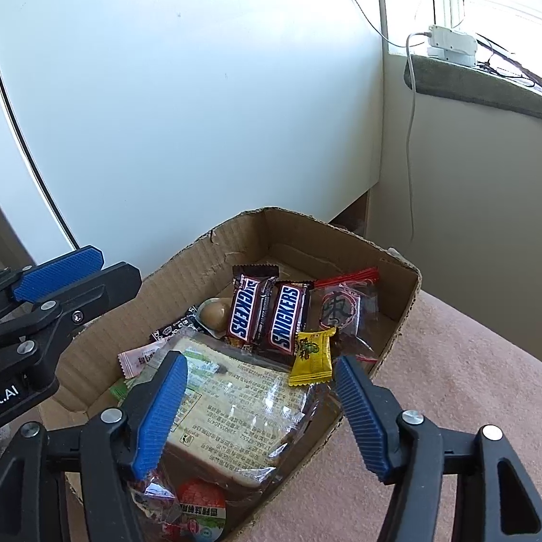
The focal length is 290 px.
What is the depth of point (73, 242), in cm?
22.8
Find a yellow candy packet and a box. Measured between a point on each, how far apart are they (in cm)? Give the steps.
Yellow candy packet: pixel (311, 366), depth ≈ 17.6 cm
Box: pixel (306, 247), depth ≈ 26.9 cm
Gap in the image plane ≈ 8.5 cm
Depth gap = 26.9 − 17.6 = 9.3 cm
Straight-line distance = √(gap in the image plane² + depth gap²) = √(8.5² + 9.3²) = 12.6 cm
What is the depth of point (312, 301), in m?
0.23
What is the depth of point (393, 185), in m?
0.60
